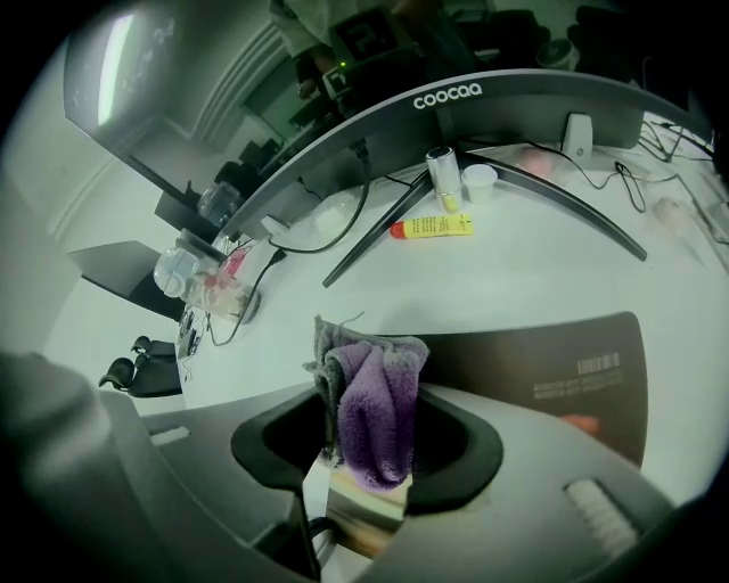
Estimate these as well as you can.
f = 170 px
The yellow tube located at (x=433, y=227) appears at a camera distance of 5.9 inches.
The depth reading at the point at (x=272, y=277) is 12.0 inches.
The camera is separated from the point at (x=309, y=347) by 7.1 inches.
